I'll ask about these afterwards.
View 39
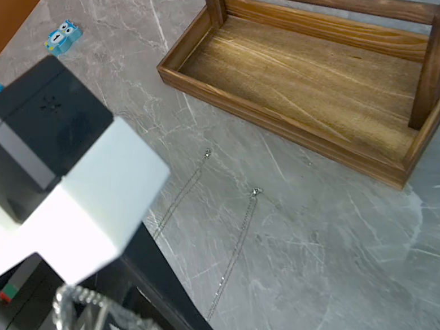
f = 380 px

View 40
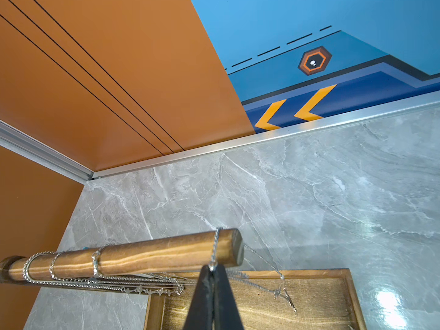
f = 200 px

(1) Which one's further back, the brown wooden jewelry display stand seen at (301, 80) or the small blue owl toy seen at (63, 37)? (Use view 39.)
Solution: small blue owl toy
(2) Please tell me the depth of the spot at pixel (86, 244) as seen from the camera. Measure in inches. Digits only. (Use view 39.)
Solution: 3.5
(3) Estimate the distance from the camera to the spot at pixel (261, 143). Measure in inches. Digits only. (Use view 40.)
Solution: 17.3
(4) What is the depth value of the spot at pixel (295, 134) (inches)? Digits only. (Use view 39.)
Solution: 19.0
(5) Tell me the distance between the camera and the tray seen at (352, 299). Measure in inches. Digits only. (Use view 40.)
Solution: 9.3
